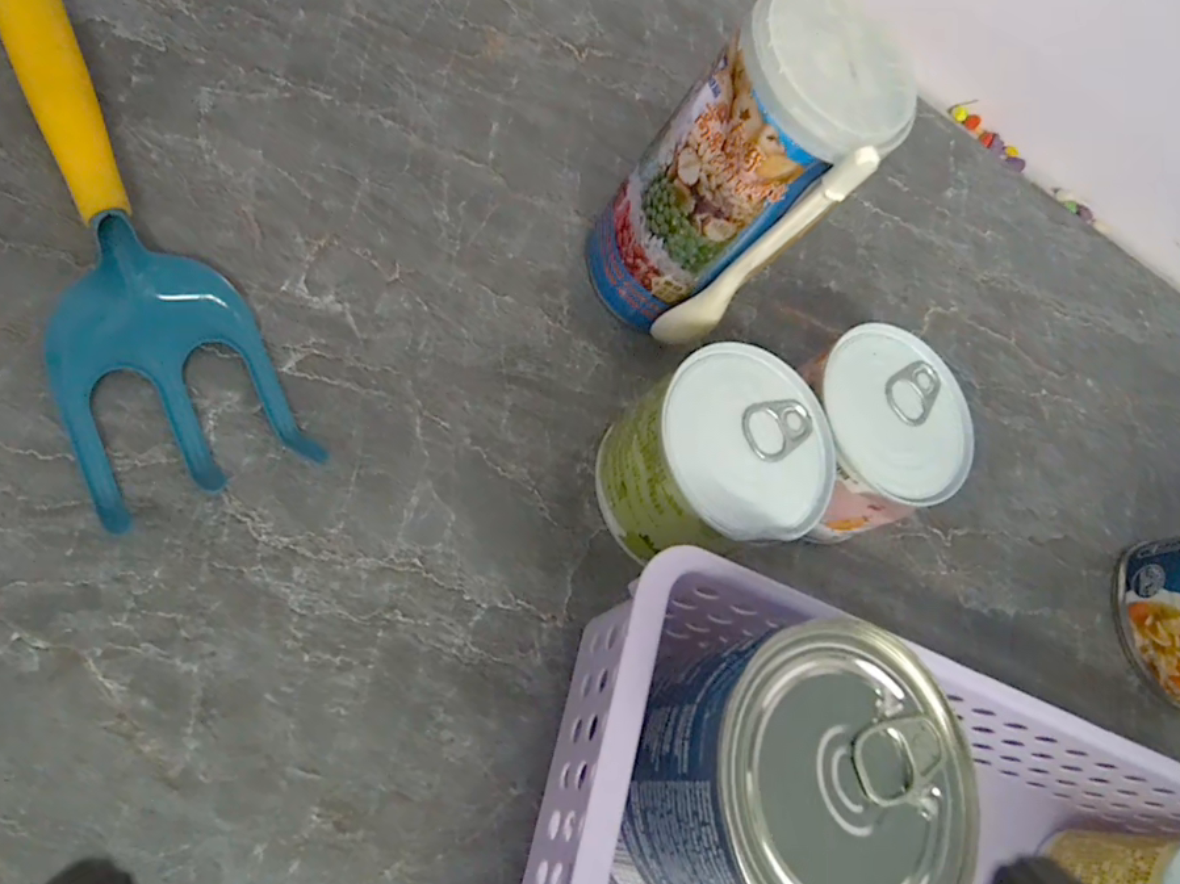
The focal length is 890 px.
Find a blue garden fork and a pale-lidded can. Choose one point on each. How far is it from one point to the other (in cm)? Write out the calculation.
Blue garden fork: pixel (154, 302), depth ≈ 32.2 cm
Pale-lidded can: pixel (714, 461), depth ≈ 32.5 cm
Difference across the image ≈ 21.1 cm
Depth difference = 32.5 - 32.2 = 0.3 cm
Straight-line distance = √(difference across the image² + depth difference²) = √(21.1² + 0.3²) = 21.1 cm
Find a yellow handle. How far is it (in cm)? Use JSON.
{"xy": [30, 17], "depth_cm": 32.9}
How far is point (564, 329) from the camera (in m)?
0.39
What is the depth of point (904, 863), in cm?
23.8
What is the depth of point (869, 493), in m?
0.35
